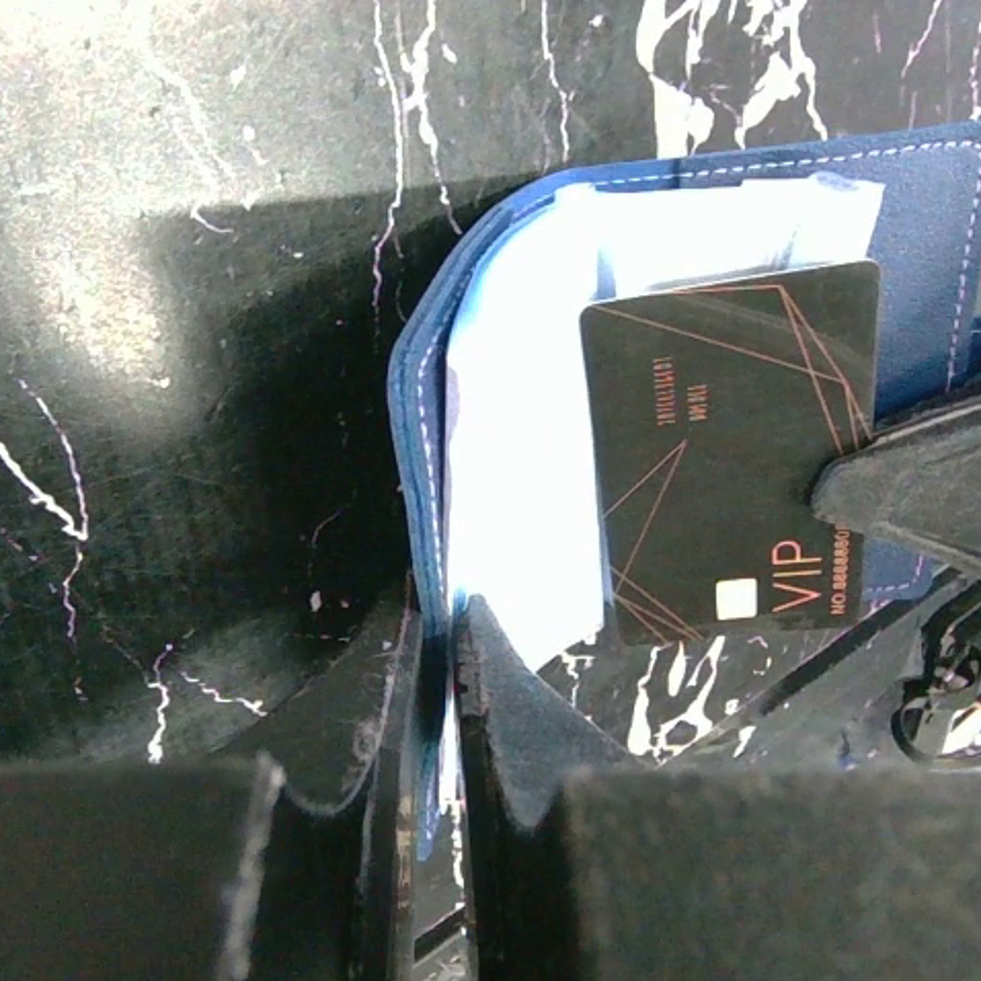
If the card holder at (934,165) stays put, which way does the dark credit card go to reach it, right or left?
Right.
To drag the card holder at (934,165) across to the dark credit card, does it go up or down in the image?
Down.
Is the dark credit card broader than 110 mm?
No.
